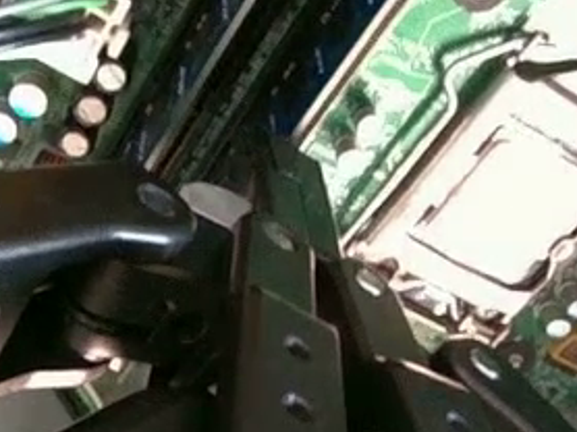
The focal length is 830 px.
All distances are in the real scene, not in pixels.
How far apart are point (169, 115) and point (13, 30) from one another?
39 mm

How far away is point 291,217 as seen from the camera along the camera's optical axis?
0.444 feet

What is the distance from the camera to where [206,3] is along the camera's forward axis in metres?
0.16

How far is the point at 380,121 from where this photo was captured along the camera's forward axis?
0.599 ft

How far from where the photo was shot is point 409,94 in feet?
0.59

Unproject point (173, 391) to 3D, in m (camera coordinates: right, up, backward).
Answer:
(-0.013, -0.019, -0.090)

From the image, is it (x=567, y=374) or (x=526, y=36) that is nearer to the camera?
(x=526, y=36)

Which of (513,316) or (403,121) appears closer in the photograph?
(403,121)

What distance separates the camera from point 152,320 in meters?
0.11

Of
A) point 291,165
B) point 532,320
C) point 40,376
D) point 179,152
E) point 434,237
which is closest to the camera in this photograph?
point 40,376

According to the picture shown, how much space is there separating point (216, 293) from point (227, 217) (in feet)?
0.06

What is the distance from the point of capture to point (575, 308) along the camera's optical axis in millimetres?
209

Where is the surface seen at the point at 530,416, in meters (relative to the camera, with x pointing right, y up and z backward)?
(0.033, -0.028, -0.117)

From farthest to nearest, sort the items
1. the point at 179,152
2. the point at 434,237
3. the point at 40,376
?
the point at 434,237 → the point at 179,152 → the point at 40,376

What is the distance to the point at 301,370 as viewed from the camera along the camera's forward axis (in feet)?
0.30

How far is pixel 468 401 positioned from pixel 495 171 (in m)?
0.09

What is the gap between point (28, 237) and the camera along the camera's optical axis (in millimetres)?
94

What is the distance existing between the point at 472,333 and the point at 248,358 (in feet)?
0.45

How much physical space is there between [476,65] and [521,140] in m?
0.02

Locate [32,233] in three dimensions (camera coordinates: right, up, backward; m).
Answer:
(-0.030, -0.002, -0.095)

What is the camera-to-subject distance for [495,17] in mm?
173

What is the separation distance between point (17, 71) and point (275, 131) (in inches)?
2.20
